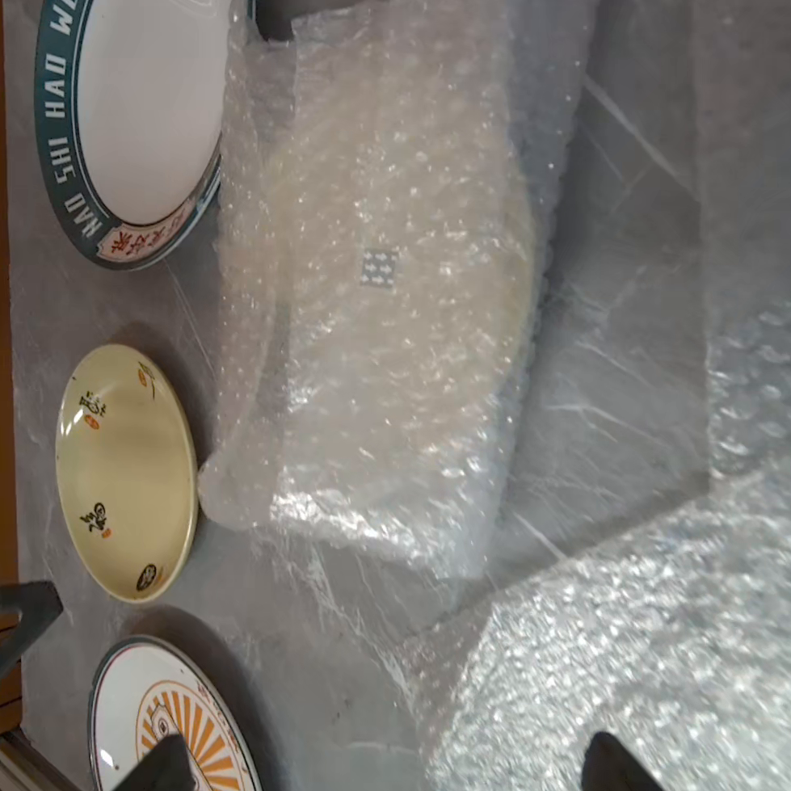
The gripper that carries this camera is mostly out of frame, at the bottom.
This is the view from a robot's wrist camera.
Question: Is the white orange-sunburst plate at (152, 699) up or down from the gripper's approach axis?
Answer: Go down.

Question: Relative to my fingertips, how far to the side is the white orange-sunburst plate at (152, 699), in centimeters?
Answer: Around 16.0 cm left.

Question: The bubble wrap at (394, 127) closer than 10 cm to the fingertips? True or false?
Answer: false

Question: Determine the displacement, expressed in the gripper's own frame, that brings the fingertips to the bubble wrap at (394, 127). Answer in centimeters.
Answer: The gripper should go 0.1 cm right, 9.9 cm up and 14.8 cm forward.

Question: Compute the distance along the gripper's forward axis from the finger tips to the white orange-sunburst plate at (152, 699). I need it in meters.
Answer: Approximately 0.196 m.

